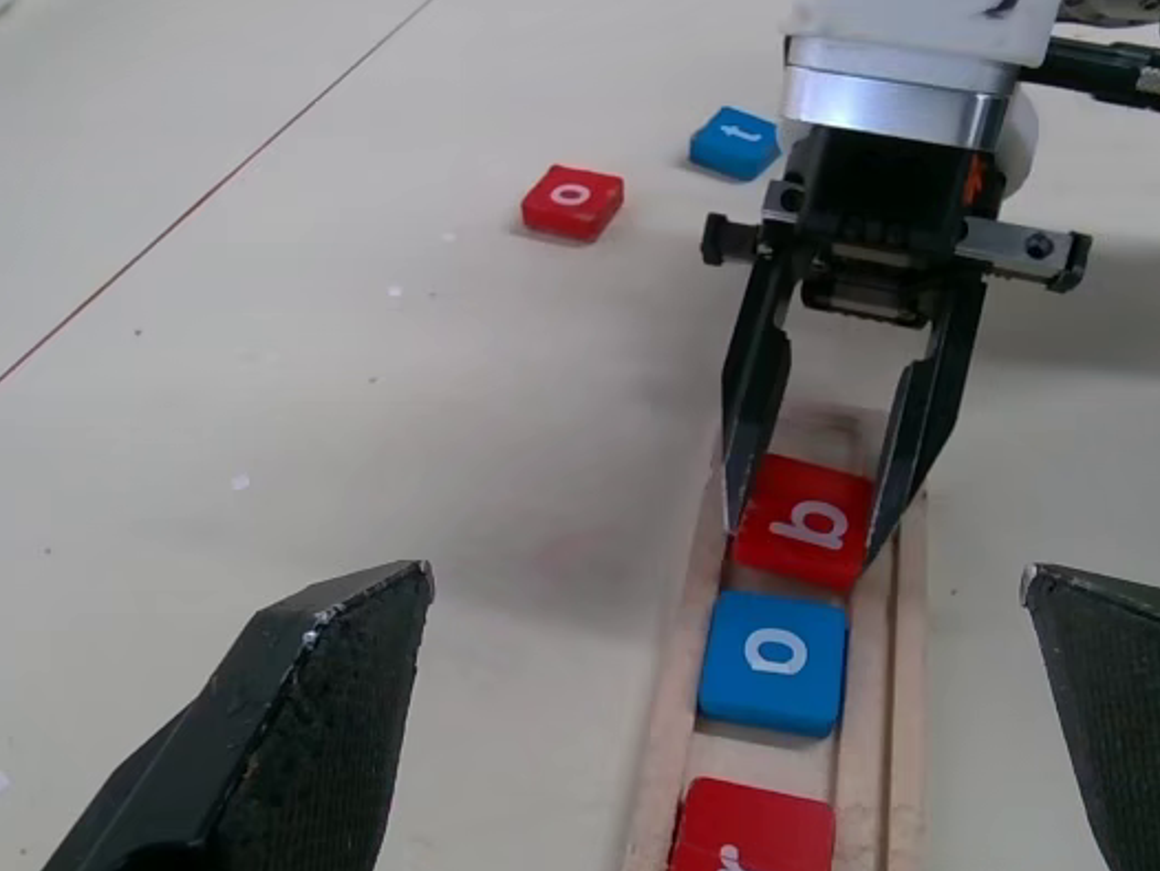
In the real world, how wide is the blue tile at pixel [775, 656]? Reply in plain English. The blue tile at pixel [775, 656] is roughly 3.1 cm across.
